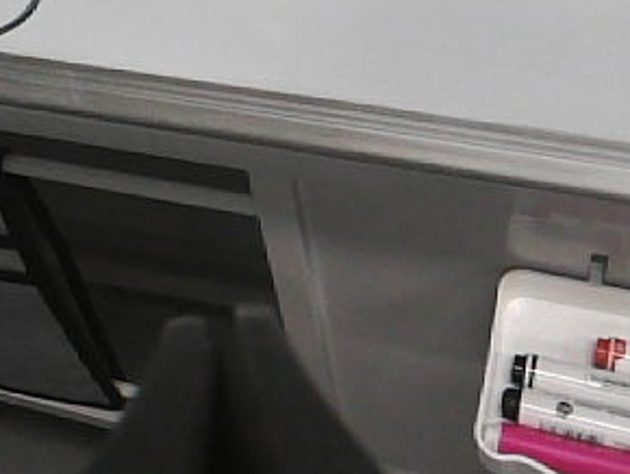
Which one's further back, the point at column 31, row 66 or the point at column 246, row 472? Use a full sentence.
In this photo, of the point at column 31, row 66 and the point at column 246, row 472, the more distant one is the point at column 31, row 66.
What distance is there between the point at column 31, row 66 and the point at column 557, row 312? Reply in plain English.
Straight-line distance, the point at column 31, row 66 to the point at column 557, row 312: 9.8 in.
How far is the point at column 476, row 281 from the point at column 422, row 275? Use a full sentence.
The Euclidean distance from the point at column 476, row 281 to the point at column 422, row 275 measures 1.0 in.
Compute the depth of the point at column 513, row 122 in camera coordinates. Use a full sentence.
Looking through the camera, the point at column 513, row 122 is about 14.0 in away.
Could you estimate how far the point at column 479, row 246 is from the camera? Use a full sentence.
The point at column 479, row 246 lies at roughly 18.8 in from the camera.
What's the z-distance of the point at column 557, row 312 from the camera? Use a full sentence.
The distance between the camera and the point at column 557, row 312 comes out to 19.0 in.
